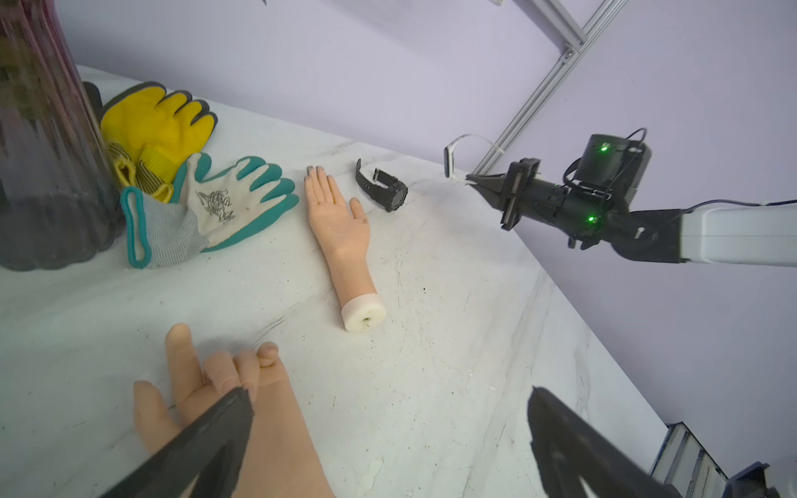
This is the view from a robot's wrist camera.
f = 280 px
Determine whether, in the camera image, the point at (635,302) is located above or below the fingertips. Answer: Above.
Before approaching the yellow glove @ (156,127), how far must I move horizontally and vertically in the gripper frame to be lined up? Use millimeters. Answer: Left: 289 mm, up: 54 mm.
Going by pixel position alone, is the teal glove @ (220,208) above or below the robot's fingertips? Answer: Above.
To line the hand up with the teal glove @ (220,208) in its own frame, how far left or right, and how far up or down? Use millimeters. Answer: Left: 196 mm, down: 21 mm.
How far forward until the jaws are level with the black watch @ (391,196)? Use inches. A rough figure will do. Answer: 16 in.
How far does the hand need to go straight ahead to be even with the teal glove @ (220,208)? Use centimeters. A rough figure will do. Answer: 24 cm.
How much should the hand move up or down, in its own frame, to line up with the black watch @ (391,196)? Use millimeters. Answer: Down: 60 mm.
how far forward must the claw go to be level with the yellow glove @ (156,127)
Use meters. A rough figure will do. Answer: 0.30 m.
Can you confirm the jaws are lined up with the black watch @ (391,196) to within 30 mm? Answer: No.
